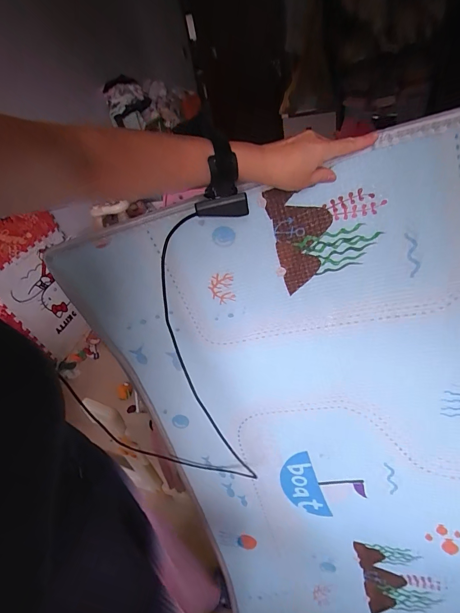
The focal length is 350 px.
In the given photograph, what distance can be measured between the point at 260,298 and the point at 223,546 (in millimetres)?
732

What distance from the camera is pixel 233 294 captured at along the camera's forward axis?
0.643 metres

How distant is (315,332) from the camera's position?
0.661 m

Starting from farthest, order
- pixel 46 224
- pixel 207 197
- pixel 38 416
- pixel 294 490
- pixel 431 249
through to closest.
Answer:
pixel 46 224
pixel 294 490
pixel 431 249
pixel 207 197
pixel 38 416

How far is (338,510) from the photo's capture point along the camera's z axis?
2.608 ft

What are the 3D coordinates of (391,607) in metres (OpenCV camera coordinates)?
(0.393, 0.732, 0.845)

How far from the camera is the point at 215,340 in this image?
0.710 m

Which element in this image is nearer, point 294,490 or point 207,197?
point 207,197

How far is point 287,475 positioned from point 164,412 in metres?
0.319

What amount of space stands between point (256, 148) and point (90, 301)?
0.387 meters

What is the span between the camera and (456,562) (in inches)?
28.86

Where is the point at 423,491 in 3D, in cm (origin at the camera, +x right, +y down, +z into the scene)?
(38.7, 37.1, 69.6)

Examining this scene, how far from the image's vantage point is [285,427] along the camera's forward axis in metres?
0.749

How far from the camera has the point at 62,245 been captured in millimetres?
551

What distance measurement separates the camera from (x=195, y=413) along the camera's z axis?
784mm

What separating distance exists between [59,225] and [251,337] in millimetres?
1844

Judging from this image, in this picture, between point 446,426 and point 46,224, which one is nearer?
point 446,426

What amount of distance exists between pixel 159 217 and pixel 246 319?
0.254 meters

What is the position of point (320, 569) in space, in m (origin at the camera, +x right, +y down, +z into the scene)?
(0.230, 0.665, 0.879)

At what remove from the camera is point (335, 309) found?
633 mm

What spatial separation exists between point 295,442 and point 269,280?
14.75 inches

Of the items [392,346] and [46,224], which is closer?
[392,346]

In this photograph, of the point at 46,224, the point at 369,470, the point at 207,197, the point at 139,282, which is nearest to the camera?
the point at 207,197
